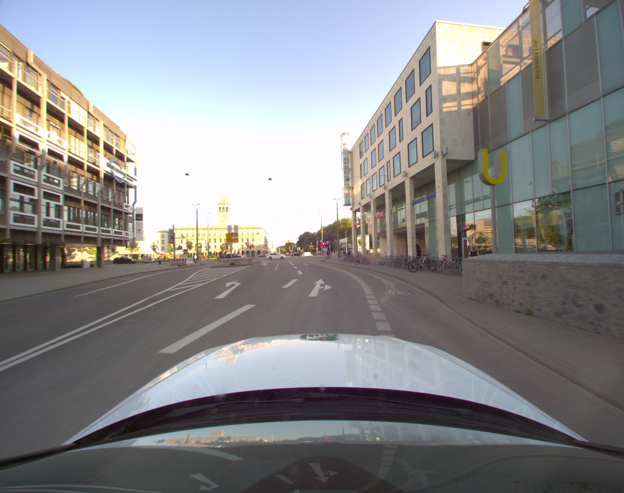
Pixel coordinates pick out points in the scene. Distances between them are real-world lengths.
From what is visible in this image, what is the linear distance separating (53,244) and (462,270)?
40.1 meters

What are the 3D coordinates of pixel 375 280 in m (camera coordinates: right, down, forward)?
(2.82, 1.67, 11.19)

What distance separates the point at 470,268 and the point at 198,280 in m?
12.0

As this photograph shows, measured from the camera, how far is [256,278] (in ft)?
41.2

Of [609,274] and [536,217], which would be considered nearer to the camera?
[609,274]

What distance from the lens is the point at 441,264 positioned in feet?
46.0

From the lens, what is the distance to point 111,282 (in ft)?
43.6

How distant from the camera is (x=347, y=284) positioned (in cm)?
984

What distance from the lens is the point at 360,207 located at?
1588 inches

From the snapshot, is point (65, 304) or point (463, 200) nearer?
point (65, 304)

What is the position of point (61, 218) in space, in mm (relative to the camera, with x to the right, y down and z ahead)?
(-27796, -2848, 25500)

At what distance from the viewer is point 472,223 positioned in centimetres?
2100

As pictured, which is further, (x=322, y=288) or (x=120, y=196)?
(x=120, y=196)

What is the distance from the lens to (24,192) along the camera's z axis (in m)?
20.7

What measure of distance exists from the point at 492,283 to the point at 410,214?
20.5 meters

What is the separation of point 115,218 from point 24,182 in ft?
47.0

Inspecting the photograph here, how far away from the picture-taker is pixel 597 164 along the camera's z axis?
12.5 metres

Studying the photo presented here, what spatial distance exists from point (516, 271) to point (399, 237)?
122ft

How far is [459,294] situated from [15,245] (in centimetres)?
4318

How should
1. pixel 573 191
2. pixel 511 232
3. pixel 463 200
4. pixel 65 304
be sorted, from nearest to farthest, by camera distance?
pixel 65 304 → pixel 573 191 → pixel 511 232 → pixel 463 200

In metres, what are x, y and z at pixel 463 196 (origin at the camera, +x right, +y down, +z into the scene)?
(13.73, -4.53, 21.85)

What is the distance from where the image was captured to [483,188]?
19.6 meters

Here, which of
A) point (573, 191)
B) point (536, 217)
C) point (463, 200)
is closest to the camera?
point (573, 191)
